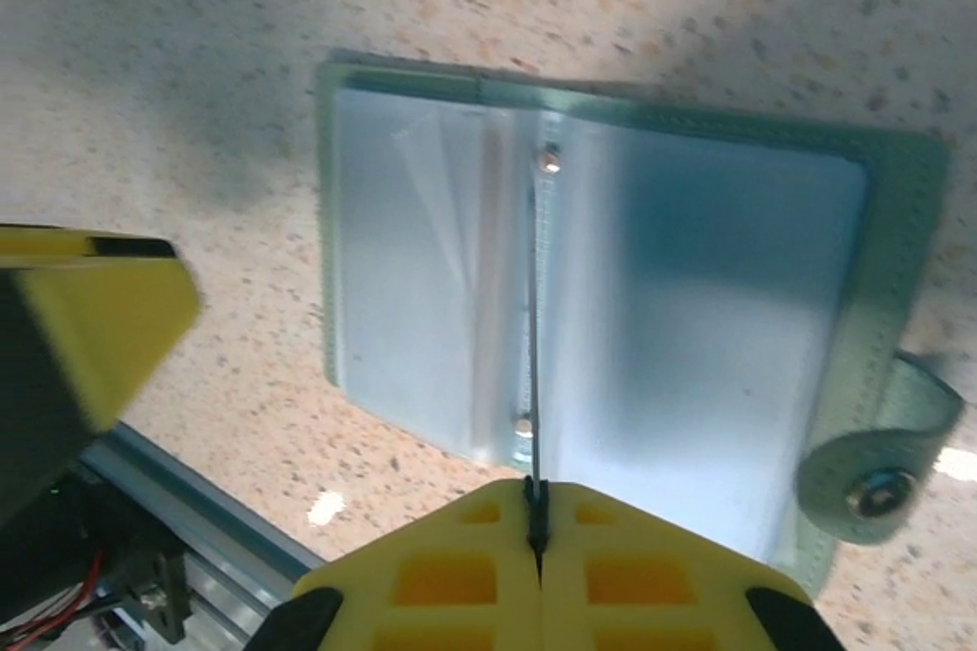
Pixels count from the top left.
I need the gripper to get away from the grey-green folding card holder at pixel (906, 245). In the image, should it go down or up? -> down
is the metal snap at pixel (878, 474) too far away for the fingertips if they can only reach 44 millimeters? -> yep
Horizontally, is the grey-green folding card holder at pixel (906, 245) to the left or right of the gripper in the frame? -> right
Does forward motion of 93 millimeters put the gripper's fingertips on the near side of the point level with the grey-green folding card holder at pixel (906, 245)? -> nope
